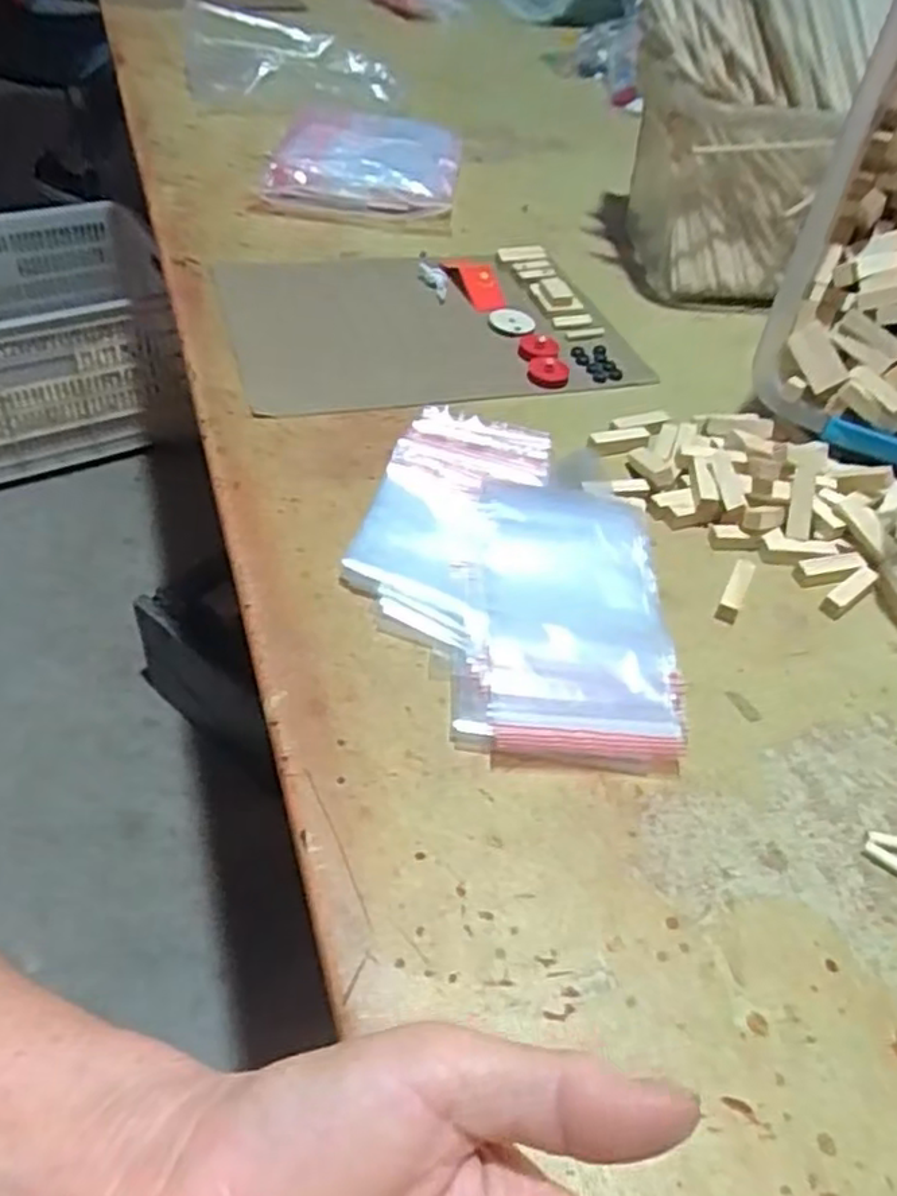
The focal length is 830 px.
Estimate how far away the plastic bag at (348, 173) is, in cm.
82.1
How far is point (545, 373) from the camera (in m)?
0.566
